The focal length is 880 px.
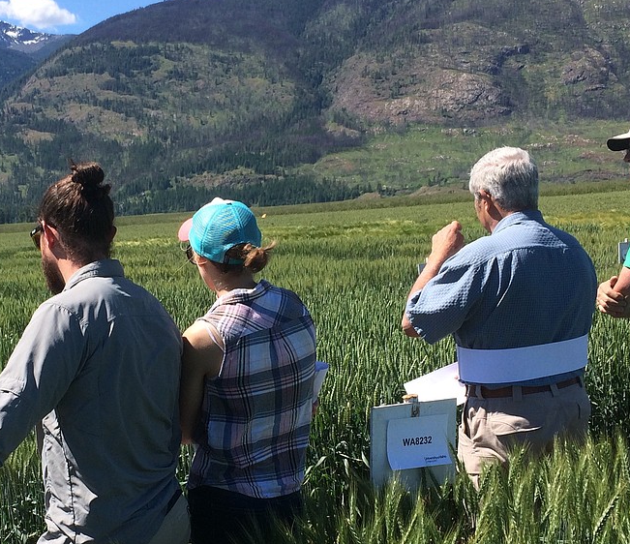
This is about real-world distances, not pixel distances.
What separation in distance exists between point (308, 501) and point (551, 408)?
1.07 metres

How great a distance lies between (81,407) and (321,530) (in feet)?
2.25

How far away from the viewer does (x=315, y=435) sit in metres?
4.19

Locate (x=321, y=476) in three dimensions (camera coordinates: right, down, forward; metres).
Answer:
(0.03, 0.94, 3.95)

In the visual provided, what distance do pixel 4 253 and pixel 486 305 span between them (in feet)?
117

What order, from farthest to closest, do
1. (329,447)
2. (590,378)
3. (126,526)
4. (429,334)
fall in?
1. (590,378)
2. (329,447)
3. (429,334)
4. (126,526)

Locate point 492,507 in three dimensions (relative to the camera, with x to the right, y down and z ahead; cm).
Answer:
(43, 58, 213)

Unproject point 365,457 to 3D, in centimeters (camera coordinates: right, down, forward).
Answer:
(24, 90, 421)

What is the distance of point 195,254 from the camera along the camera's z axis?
8.26ft

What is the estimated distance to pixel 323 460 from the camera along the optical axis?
398 centimetres

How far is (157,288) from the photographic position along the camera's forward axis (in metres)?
14.6

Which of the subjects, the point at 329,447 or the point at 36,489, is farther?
the point at 329,447

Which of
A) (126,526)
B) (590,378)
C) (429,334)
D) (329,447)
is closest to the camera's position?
(126,526)

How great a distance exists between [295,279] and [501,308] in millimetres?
12013

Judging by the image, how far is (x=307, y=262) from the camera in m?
18.7

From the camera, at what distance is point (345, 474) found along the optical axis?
4176 millimetres

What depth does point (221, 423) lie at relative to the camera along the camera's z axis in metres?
2.44

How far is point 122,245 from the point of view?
35.7 metres

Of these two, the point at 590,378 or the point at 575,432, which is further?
the point at 590,378

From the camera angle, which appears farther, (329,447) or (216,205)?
(329,447)

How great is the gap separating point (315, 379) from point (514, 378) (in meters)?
0.82

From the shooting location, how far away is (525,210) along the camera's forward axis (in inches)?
124

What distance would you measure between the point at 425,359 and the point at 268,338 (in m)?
3.03
